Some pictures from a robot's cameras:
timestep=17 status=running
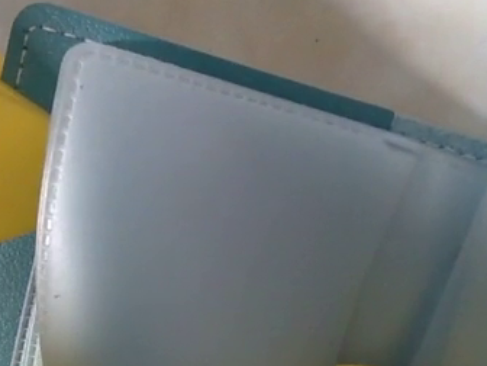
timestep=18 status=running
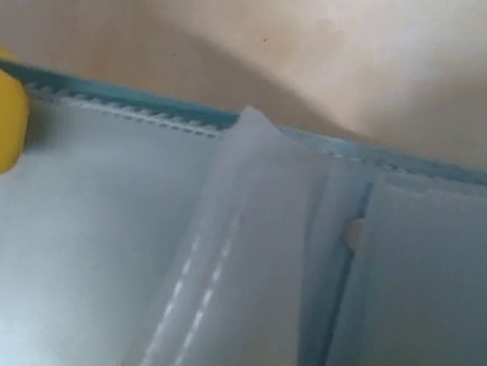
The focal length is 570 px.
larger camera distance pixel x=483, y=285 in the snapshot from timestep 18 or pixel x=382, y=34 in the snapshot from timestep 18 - pixel x=382, y=34 in the snapshot from timestep 18
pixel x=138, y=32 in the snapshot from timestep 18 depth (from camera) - 13.6 cm
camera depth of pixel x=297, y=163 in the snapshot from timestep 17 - 7.9 cm
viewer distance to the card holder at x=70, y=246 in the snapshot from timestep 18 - 10.8 cm
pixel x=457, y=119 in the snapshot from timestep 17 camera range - 9.2 cm
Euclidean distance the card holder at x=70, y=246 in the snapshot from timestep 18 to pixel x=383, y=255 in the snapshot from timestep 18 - 5.8 cm
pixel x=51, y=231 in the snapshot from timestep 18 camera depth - 11.0 cm
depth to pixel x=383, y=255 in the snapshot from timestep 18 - 8.9 cm
